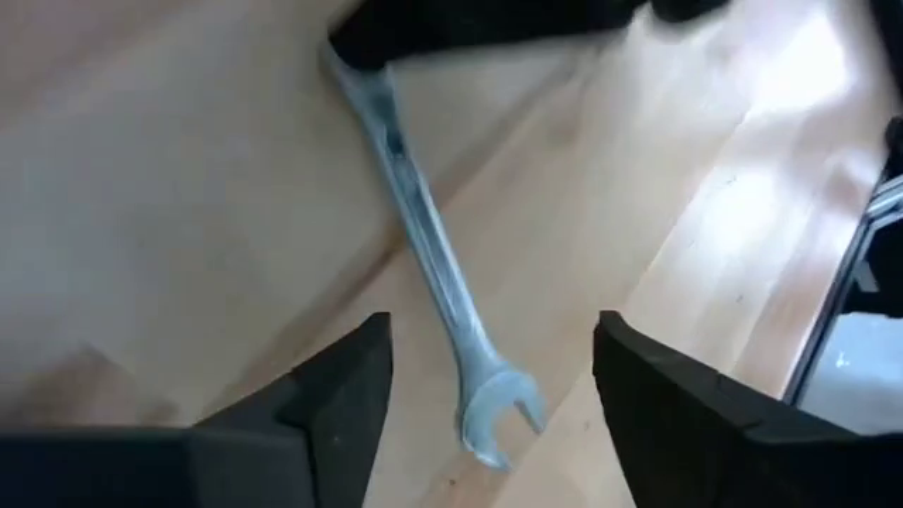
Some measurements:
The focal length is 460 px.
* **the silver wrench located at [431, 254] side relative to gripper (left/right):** left
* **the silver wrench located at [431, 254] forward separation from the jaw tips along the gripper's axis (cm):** 5
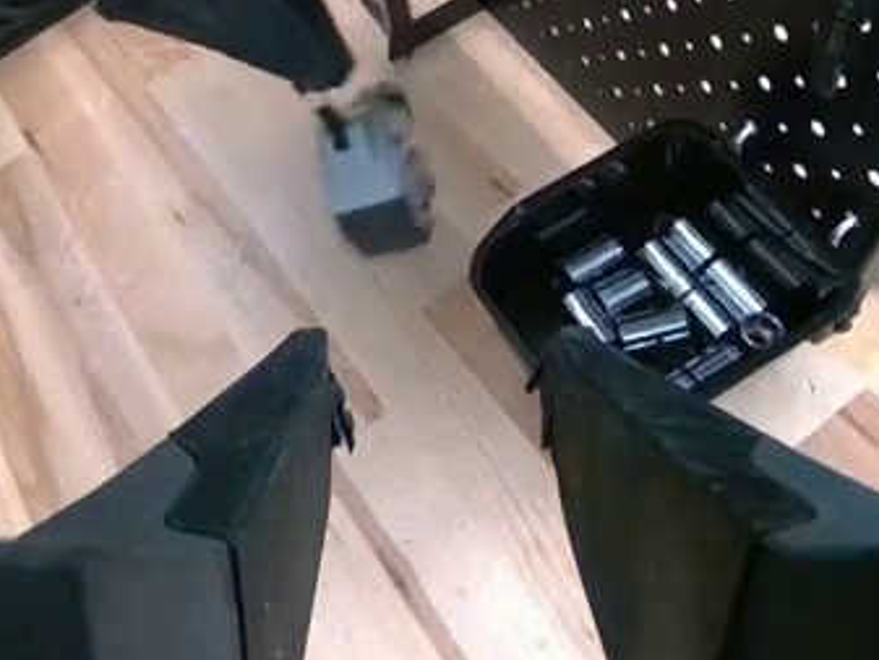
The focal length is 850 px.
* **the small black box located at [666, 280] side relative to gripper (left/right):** right
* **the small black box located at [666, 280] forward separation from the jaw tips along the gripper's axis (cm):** 22
